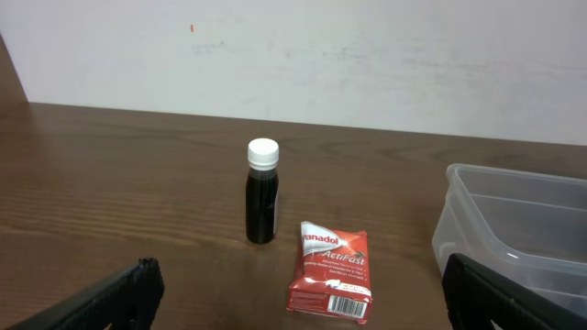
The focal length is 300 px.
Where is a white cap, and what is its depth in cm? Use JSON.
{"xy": [263, 147], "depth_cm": 28.1}
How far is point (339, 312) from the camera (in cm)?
25.5
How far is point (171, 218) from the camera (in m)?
0.350
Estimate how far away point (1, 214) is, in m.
0.335
